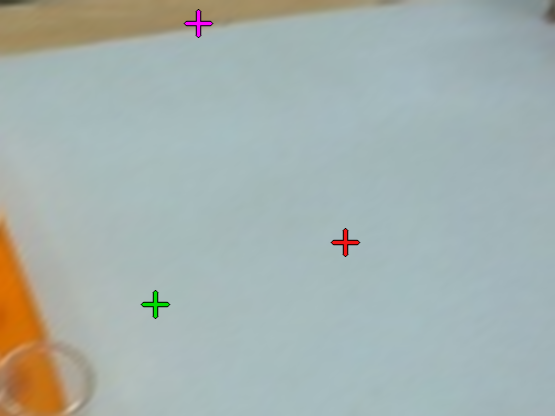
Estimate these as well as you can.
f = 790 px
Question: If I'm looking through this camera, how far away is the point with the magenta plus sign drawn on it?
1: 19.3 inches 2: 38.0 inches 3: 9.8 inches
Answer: 1

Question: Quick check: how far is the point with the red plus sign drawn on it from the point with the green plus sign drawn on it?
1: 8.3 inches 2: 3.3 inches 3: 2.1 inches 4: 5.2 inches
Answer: 2

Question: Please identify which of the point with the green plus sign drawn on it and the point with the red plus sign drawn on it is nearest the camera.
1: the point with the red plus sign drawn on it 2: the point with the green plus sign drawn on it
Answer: 2

